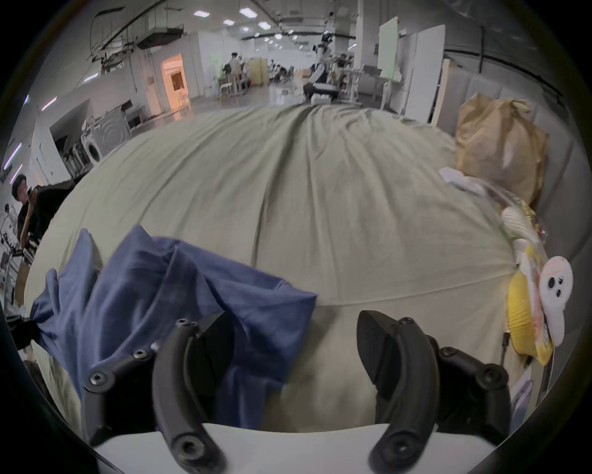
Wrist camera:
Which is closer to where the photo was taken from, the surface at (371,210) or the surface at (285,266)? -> the surface at (285,266)
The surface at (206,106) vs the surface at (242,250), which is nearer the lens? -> the surface at (242,250)
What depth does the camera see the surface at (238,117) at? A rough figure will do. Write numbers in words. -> forty-eight centimetres
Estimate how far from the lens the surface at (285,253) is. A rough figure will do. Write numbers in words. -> seventeen centimetres
